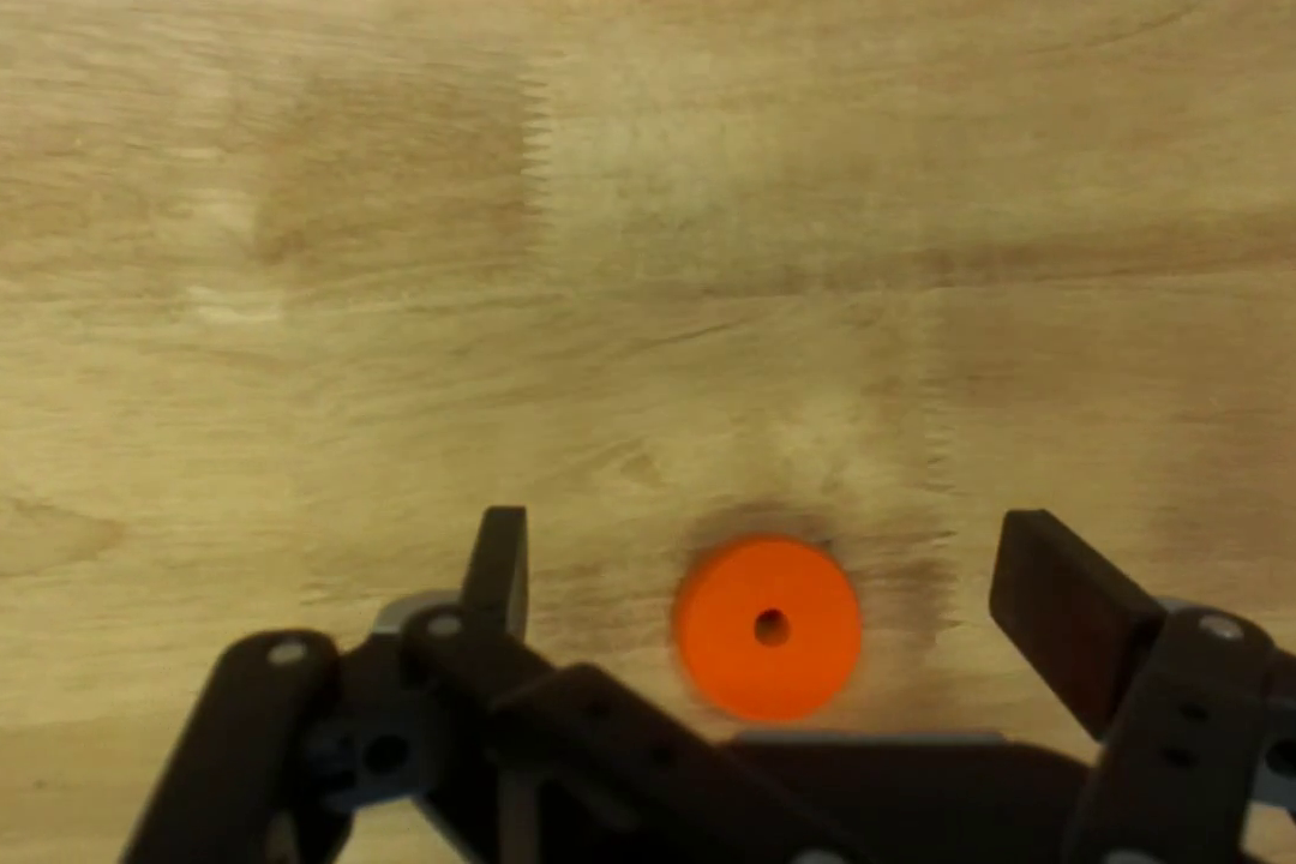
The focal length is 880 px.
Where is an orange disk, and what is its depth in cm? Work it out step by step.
Position in the image: (771, 678)
Edge pixels: (671, 620), (862, 634)
Size in pixels = sqrt((862 - 671)^2 + (634 - 620)^2) = 192 px
Real size ≈ 3.9 cm
Depth = focal length * real size / size in pixels = 880 * 3.9 / 192 = 17.9 cm
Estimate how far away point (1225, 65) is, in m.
0.193
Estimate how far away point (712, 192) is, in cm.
18.4
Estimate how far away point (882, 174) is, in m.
0.186
